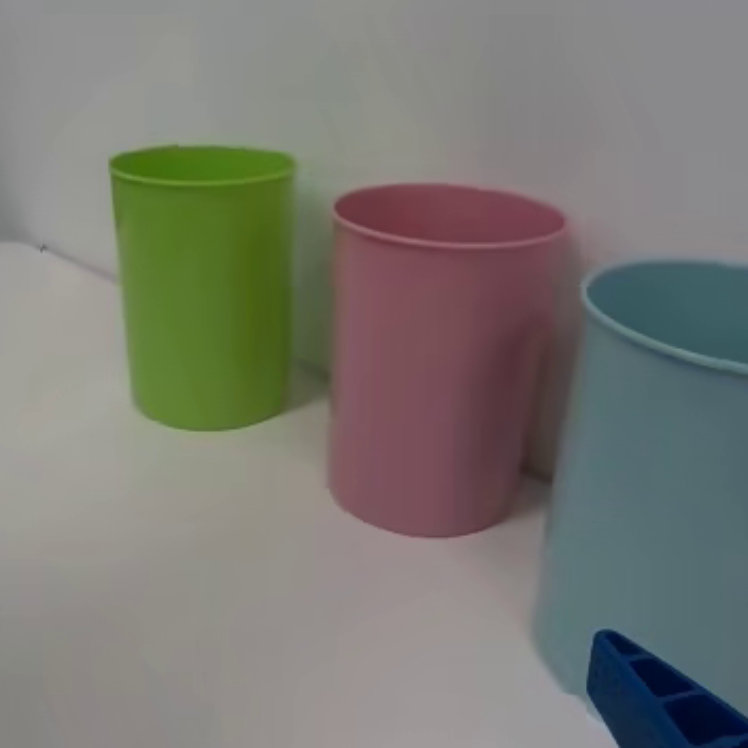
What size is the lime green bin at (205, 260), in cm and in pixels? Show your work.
Real span: about 26.5 cm
Opposite edges: (202, 147), (202, 428)
Span in the image = 428 - 147 = 281 px
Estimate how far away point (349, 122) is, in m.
0.72
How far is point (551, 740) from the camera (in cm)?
44.7
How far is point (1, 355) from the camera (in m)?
0.89
